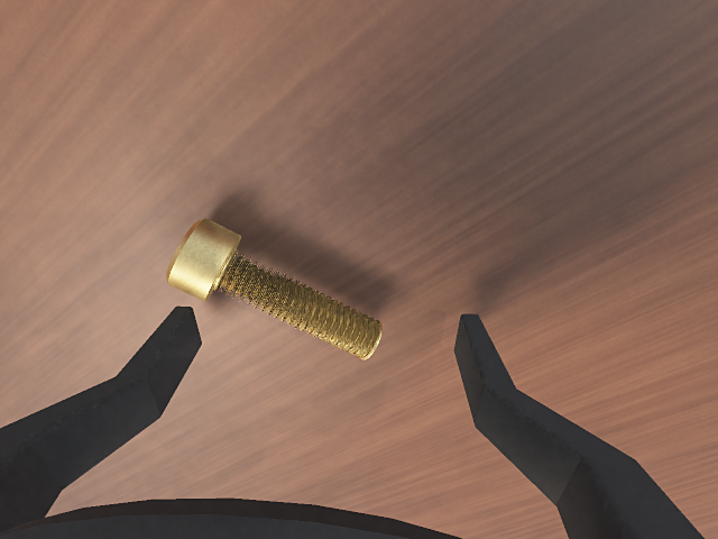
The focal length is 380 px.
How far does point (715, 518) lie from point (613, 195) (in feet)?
0.560

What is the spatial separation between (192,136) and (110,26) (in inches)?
0.97

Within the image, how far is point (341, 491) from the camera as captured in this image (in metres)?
0.162

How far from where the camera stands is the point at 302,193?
0.094m

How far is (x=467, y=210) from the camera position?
9.4cm

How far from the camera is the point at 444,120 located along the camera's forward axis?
0.084 meters

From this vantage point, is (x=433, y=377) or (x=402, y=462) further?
(x=402, y=462)

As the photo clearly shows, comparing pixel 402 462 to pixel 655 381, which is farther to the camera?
pixel 402 462

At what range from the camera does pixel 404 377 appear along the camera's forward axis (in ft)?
0.411

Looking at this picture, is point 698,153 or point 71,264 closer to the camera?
point 698,153

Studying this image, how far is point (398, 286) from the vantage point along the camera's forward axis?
0.350 ft

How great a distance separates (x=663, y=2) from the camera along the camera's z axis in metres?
0.071

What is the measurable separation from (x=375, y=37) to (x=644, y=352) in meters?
0.118

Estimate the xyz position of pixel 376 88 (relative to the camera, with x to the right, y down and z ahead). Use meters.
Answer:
(0.004, -0.039, 0.081)

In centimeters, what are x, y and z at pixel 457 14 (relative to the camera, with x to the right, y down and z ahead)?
(1.9, -5.0, 7.3)

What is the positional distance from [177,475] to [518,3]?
197 mm

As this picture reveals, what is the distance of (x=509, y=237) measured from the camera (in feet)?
0.320

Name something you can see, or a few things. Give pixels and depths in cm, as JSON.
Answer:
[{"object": "bolt", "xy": [284, 298], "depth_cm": 9.3}]
